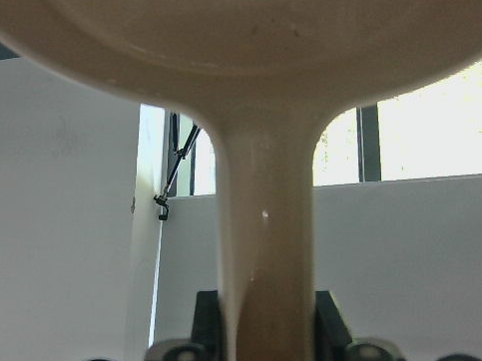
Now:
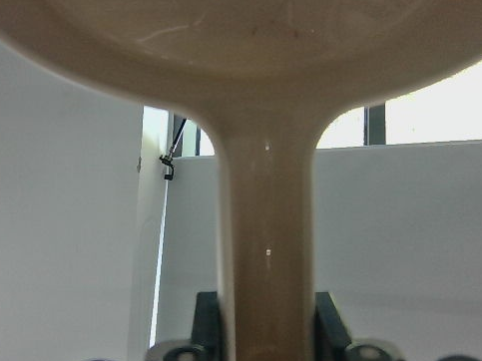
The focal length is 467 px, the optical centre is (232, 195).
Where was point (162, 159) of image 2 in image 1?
[156, 199]
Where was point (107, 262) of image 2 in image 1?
[99, 307]
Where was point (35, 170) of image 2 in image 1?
[26, 212]
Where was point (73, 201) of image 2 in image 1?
[65, 244]
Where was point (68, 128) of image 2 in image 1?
[60, 169]
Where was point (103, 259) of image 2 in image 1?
[95, 303]
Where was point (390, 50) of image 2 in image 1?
[443, 45]
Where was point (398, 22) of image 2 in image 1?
[448, 16]
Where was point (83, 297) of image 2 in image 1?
[74, 344]
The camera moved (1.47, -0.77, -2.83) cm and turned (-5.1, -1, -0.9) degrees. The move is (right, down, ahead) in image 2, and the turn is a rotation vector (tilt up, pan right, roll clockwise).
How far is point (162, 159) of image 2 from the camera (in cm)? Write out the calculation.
Match in image 1: (156, 199)
Lens distortion: small
Corrected for the turn = (156, 199) rotated by (5.1, 1, 0.9) degrees = (164, 156)
Disparity in y = 156 − 159 = -3 px, too small to triangulate
Depth by eye ≈ 199.4 cm
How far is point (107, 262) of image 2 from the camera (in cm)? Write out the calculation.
Match in image 1: (99, 307)
Lens distortion: small
Corrected for the turn = (99, 307) rotated by (5.1, 1, 0.9) degrees = (109, 261)
Disparity in x = 109 − 107 = 2 px, too small to triangulate
Depth by eye ≈ 175.9 cm
